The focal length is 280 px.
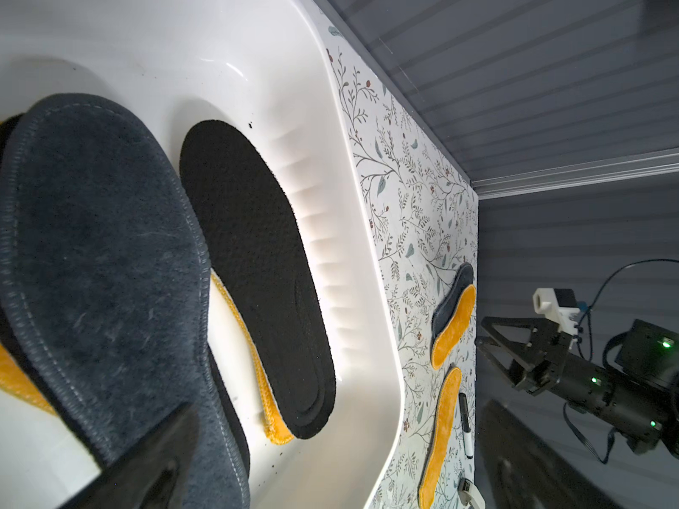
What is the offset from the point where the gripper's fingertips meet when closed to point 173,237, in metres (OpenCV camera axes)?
(-0.091, -0.059, 0.062)

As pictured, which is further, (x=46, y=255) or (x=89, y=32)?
(x=89, y=32)

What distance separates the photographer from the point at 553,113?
50.1 cm

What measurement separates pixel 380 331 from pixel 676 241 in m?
0.692

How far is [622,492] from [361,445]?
662 mm

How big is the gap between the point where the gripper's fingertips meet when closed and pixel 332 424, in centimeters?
21.4

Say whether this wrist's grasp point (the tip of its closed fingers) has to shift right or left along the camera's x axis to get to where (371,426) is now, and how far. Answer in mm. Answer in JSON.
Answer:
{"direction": "right", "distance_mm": 31}

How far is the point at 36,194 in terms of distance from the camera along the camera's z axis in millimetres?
121

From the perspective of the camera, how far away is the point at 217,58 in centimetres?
19.8

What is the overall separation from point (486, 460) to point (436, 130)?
1.945ft

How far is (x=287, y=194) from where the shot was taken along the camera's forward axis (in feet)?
0.822

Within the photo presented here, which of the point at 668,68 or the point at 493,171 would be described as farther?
the point at 493,171

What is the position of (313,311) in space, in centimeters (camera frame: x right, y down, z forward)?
(-2.2, 4.5, 24.0)

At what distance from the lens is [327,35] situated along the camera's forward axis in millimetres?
308

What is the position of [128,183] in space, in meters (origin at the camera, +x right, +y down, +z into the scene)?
(-0.108, -0.034, 0.145)

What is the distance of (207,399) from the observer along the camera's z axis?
0.165 meters

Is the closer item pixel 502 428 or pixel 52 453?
pixel 502 428

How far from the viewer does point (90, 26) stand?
0.487 ft

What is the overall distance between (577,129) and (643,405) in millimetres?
443

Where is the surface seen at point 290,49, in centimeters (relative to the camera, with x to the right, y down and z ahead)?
(-3.3, -13.1, 19.5)

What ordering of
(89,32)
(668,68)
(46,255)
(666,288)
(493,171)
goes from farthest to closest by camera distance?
(493,171) > (666,288) > (668,68) > (89,32) > (46,255)

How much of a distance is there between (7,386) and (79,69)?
14.8 centimetres

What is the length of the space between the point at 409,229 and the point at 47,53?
409mm

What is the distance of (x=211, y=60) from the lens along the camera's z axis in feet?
0.644

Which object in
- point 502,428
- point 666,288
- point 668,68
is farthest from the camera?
point 666,288

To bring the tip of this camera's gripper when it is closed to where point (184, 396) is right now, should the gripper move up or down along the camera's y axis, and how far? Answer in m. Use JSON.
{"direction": "down", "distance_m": 0.023}

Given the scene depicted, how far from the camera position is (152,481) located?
7.2cm
